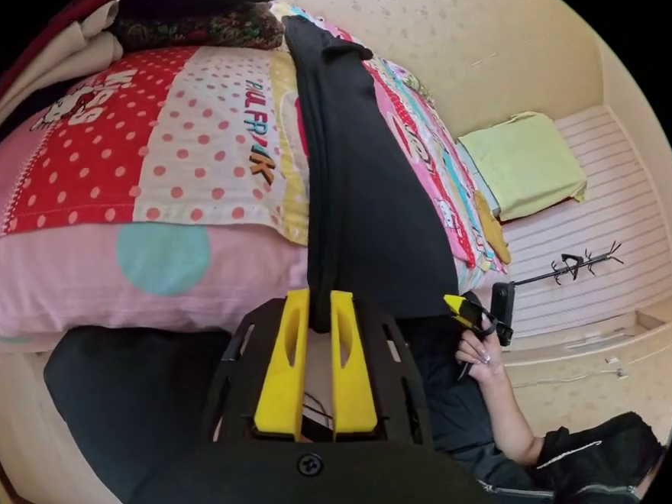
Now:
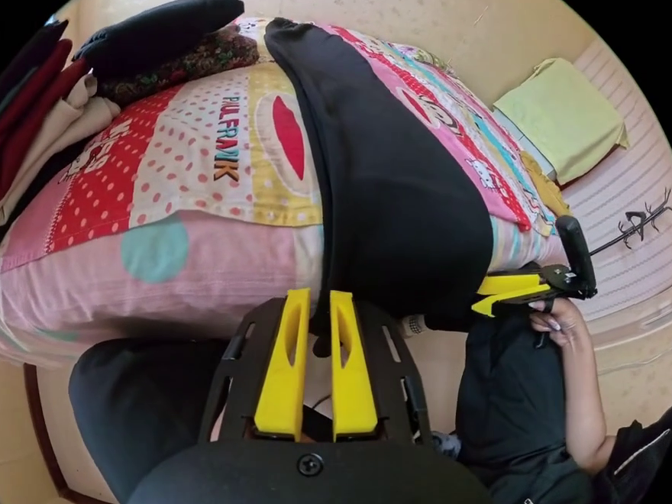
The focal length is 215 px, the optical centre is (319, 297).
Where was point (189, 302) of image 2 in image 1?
[194, 318]
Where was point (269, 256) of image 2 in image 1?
[284, 276]
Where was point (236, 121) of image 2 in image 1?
[264, 115]
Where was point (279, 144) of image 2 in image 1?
[305, 157]
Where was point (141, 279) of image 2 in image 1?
[142, 288]
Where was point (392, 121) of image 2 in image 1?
[392, 155]
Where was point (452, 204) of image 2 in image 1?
[427, 245]
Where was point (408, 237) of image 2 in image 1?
[394, 272]
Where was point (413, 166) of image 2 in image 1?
[405, 207]
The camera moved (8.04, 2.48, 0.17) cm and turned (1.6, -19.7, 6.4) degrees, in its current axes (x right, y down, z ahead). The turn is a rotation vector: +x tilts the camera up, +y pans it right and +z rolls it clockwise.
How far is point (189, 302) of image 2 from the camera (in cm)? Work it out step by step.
Same point in image 1: (194, 318)
Lens distortion: too large to triangulate
Depth by eye ~ 17.6 cm
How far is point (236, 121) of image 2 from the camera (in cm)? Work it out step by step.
Same point in image 1: (264, 115)
Lens distortion: too large to triangulate
Depth by eye ~ 18.9 cm
